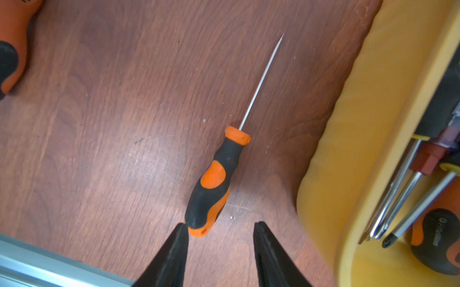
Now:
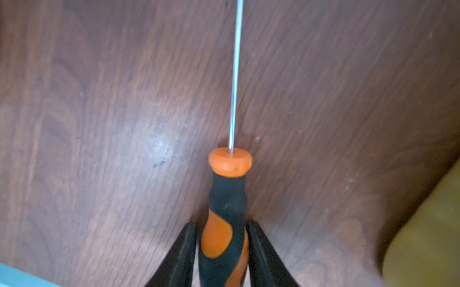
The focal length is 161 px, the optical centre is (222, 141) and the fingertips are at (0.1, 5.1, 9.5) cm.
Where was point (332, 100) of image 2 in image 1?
[247, 95]
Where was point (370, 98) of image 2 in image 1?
[269, 93]
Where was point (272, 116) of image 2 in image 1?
[212, 105]
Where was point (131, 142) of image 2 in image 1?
[119, 126]
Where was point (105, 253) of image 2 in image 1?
[95, 217]
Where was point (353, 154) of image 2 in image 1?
[265, 128]
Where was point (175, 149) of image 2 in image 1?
[150, 130]
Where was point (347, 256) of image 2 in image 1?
[275, 204]
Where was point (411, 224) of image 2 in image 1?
[307, 174]
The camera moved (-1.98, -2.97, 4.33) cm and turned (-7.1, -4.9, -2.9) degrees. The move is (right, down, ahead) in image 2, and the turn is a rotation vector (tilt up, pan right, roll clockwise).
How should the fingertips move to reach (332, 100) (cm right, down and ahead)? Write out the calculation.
In image 1: (247, 95)
Lens distortion: small
Corrected for the turn = (247, 95) rotated by (7.1, 4.9, 2.9) degrees = (266, 73)
Shift in x = 266 − 332 = -66 px
Pixels from centre = 266 − 222 = 44 px
Depth = (focal length × move right − pixels from centre × move ahead) ÷ shift = (161 × (-1.98) − 44 × 4.33) ÷ (-66) = (-318.78 − 190.52) ÷ (-66) = -509.3 ÷ (-66) = 7.7 cm
Right of the camera ≈ 5.3 cm
Down from the camera ≈ -1.8 cm
Offset = (right, down, depth) − fingertips = (5.3, -1.8, 7.7) − (0.1, 5.1, 9.5) = (5.2, -6.9, -1.8) cm
Between the fingers? no
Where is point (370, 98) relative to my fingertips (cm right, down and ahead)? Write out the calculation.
In image 1: (269, 93)
Lens distortion: small
Corrected for the turn = (269, 93) rotated by (7.1, 4.9, 2.9) degrees = (290, 71)
Shift in x = 290 − 370 = -80 px
Pixels from centre = 290 − 222 = 68 px
Depth = (focal length × move right − pixels from centre × move ahead) ÷ shift = (161 × (-1.98) − 68 × 4.33) ÷ (-80) = (-318.78 − 294.44) ÷ (-80) = -613.22 ÷ (-80) = 7.7 cm
Right of the camera ≈ 7.1 cm
Down from the camera ≈ -1.9 cm
Offset = (right, down, depth) − fingertips = (7.1, -1.9, 7.7) − (0.1, 5.1, 9.5) = (7.0, -7.0, -1.8) cm
Between the fingers? no
